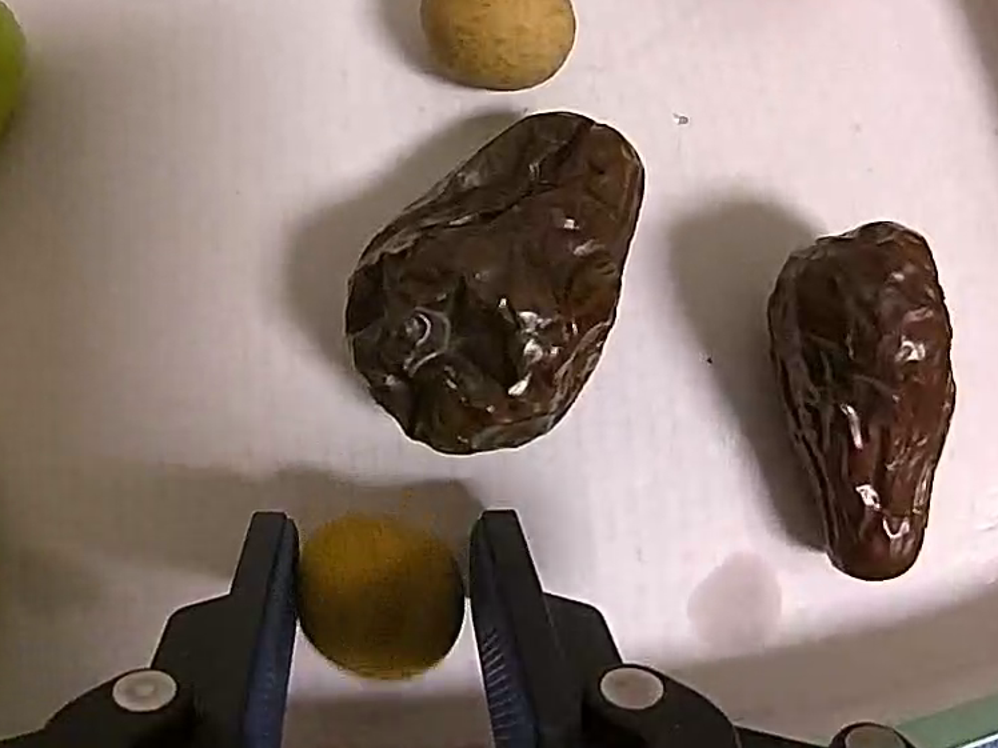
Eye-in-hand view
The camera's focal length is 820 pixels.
Prompt: Can the hand, opened 1.8 cm, get around the large wrinkled dark fruit located at (480,310)? True or false?
Response: False.

Prompt: What is the depth value of the large wrinkled dark fruit located at (480,310)? Roughly is fine.
Response: 10 cm.

